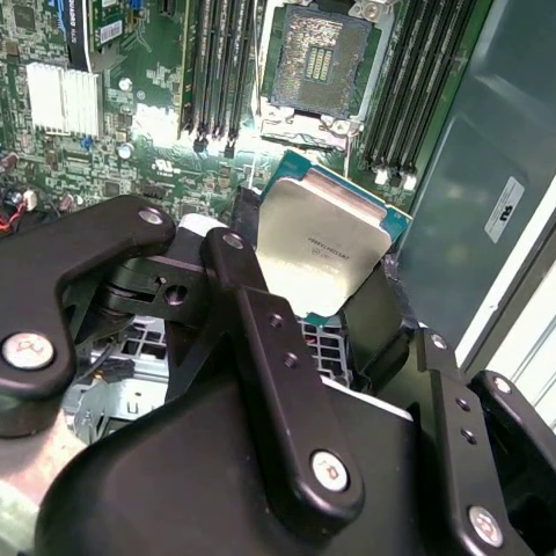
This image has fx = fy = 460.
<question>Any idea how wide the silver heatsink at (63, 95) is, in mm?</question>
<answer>48 mm.</answer>
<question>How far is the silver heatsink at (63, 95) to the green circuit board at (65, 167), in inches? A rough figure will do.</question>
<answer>2 in.</answer>
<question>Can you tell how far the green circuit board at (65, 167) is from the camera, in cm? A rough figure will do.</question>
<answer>33 cm.</answer>
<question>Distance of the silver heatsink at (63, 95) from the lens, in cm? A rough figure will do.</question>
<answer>30 cm.</answer>
